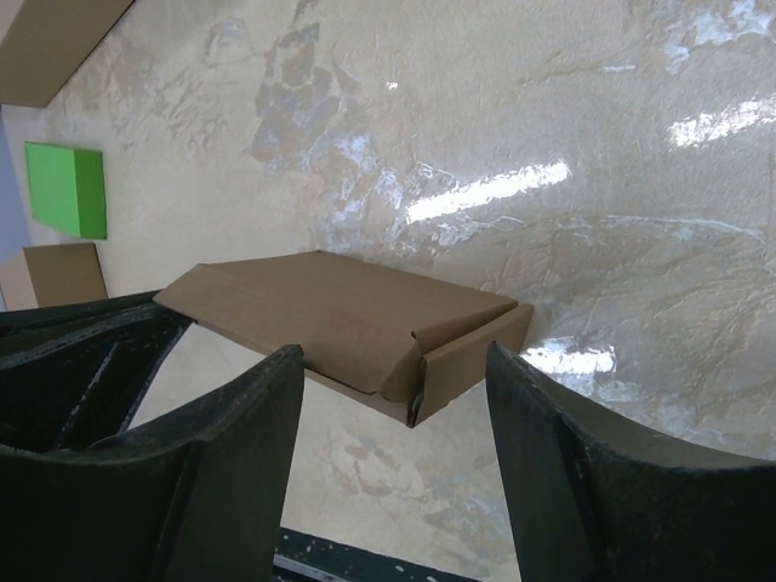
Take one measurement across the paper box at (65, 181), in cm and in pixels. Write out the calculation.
True size ≈ 8.0 cm
Opposite edges: (63, 147), (69, 233)
Size in pixels = √((69 − 63)² + (233 − 147)²) = 86 px
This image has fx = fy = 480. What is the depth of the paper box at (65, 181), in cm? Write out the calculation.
Distance = focal length × true size / size in pixels = 480 × 8.0 / 86 = 44.7 cm
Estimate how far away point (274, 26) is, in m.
0.278
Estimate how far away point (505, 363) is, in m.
0.126
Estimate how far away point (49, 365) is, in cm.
17.4
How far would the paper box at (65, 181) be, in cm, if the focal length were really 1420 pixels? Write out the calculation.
Distance = focal length × true size / size in pixels = 1420 × 8.0 / 86 = 132.1 cm
